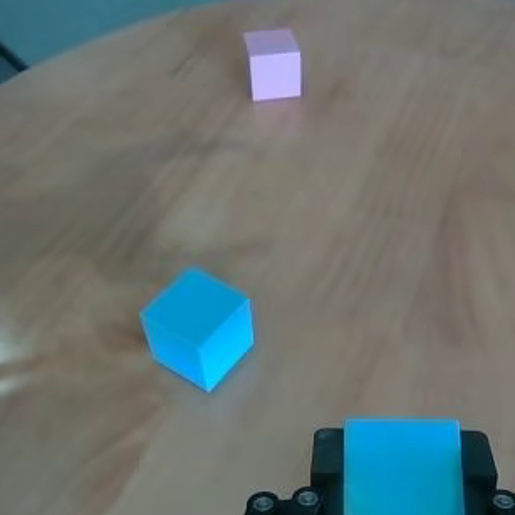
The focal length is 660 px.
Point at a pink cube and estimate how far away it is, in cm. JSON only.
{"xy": [274, 52], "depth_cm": 38.8}
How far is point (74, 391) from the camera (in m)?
0.26
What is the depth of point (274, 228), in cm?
33.2
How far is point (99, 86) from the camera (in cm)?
41.0
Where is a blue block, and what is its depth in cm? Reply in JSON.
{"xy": [198, 322], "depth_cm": 25.1}
